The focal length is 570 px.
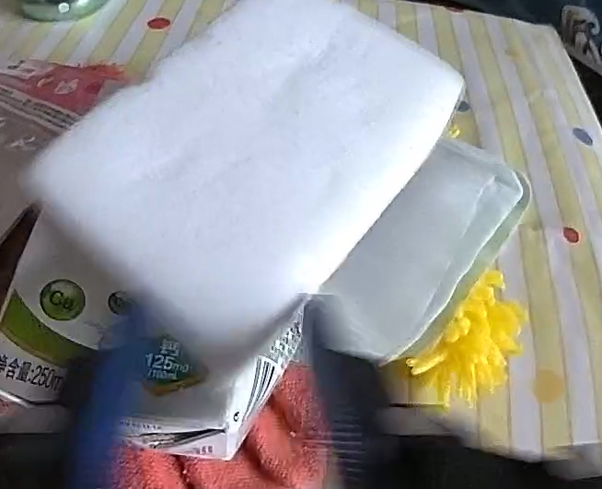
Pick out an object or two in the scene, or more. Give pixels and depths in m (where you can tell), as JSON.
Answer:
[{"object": "orange glove", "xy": [243, 478], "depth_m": 0.163}, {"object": "milk carton", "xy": [173, 366]}]

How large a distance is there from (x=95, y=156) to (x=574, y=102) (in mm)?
317

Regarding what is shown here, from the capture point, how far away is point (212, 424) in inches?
5.00

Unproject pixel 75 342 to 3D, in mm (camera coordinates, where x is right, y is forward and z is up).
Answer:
(-55, 133, -25)

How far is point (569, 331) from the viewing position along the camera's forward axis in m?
0.22

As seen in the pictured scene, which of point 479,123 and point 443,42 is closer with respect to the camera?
point 479,123

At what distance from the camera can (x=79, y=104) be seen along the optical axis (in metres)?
0.19

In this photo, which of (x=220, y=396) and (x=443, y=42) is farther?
(x=443, y=42)

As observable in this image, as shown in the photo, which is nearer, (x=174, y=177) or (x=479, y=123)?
(x=174, y=177)

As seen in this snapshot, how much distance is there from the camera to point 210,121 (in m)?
0.13

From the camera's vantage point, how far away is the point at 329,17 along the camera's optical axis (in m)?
0.15

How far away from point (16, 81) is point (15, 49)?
130 millimetres

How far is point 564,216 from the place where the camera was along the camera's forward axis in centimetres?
26.1

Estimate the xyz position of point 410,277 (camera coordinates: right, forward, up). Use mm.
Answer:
(32, 164, -10)

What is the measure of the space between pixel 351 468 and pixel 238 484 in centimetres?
9.6

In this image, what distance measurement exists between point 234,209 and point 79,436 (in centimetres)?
6.2

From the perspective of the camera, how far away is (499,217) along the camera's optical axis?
0.537 ft

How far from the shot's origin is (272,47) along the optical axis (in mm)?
145
